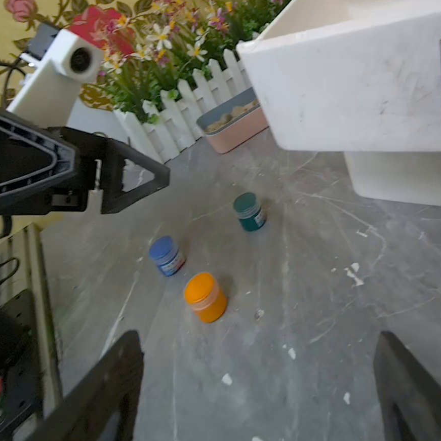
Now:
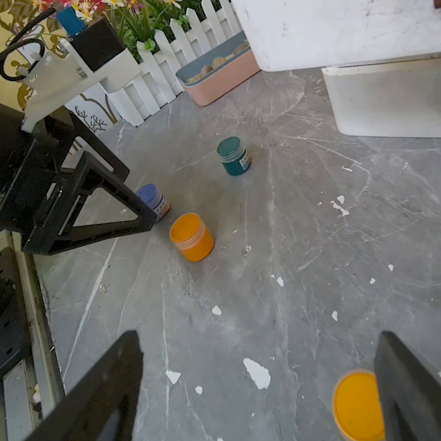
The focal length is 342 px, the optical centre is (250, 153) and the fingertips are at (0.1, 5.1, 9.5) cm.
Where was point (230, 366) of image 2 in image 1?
out of view
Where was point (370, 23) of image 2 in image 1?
[383, 120]
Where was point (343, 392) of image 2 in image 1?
out of view
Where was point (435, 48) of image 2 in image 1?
out of view
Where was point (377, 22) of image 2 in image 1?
[390, 120]
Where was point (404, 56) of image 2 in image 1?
[417, 151]
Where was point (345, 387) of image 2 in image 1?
out of view
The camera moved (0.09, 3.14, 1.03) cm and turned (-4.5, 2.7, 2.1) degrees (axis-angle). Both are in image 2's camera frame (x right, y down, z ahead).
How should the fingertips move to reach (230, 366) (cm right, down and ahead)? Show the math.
Same point in image 1: out of view, so can't triangulate
Depth by eye ≈ 25.1 cm
Right of the camera ≈ -1.5 cm
Down from the camera ≈ 14.6 cm
From the fingertips = (right, down, depth) - fingertips = (-1.5, 14.6, 25.1) - (0.1, 5.1, 9.5) = (-1.6, 9.5, 15.6) cm
Between the fingers? no
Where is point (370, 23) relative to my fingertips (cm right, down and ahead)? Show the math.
Same point in image 1: (383, 120)
Lens distortion: small, but non-square pixels can throw off triangulation
Depth by eye ≈ 19.0 cm
Right of the camera ≈ 6.6 cm
Down from the camera ≈ -6.8 cm
From the fingertips = (right, down, depth) - fingertips = (6.6, -6.8, 19.0) - (0.1, 5.1, 9.5) = (6.5, -11.9, 9.5) cm
Between the fingers? no
